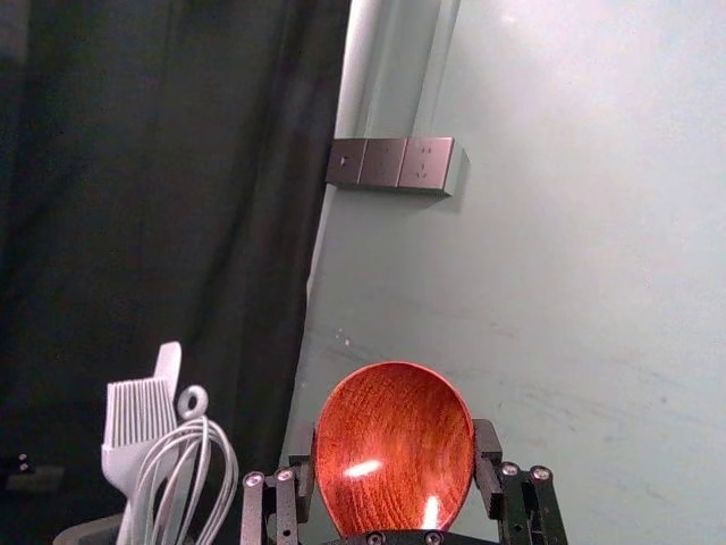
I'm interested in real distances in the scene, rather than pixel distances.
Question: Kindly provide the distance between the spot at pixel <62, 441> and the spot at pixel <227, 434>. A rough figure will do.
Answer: 12 in

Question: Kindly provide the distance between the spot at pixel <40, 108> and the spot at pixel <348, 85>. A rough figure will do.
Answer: 21 in

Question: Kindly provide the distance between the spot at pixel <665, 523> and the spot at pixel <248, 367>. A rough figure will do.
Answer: 27 in

